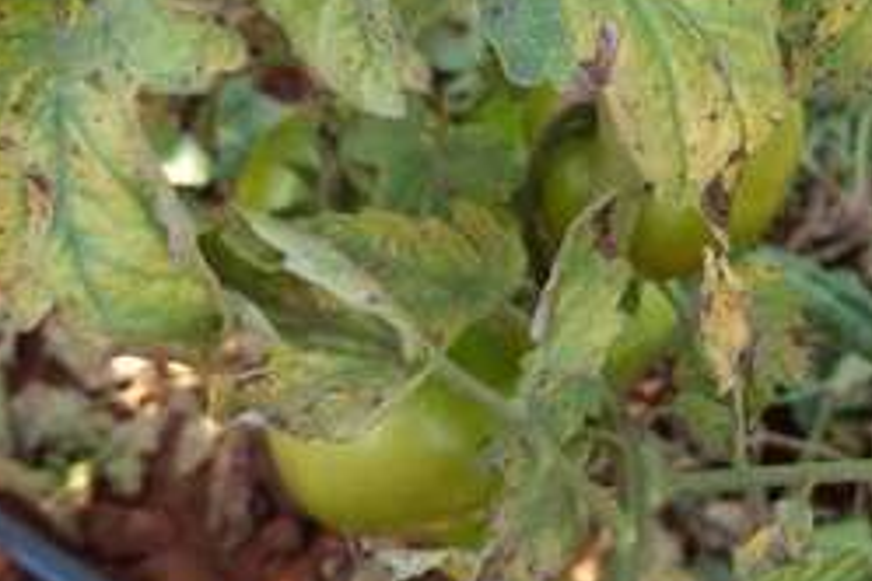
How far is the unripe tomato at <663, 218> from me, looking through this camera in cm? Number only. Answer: 78.5
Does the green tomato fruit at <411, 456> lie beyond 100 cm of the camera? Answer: no
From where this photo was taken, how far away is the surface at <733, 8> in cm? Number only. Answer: 64.1
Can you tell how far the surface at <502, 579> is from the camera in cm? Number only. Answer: 70.5
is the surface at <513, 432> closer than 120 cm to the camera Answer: yes
